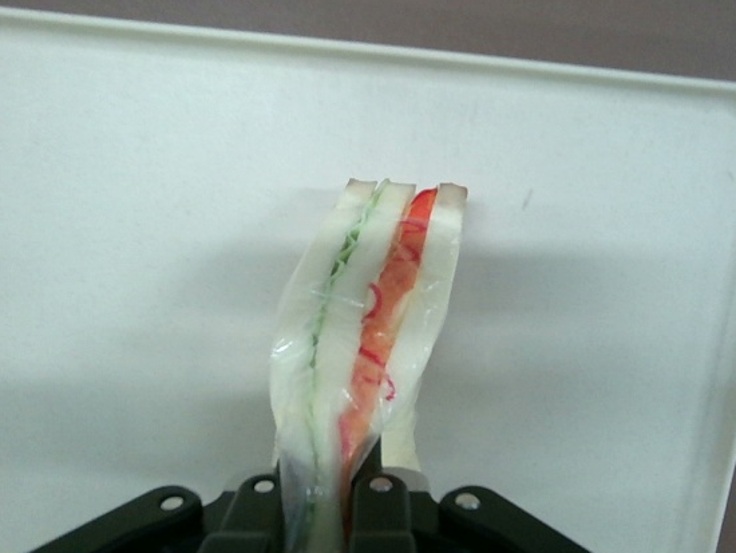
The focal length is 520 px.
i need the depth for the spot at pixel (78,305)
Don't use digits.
Twenty-three centimetres.
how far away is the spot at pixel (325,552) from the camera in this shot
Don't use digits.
Twelve centimetres.
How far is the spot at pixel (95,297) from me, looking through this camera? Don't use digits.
Twenty-three centimetres.
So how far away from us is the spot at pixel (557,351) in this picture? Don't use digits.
Twenty-four centimetres.
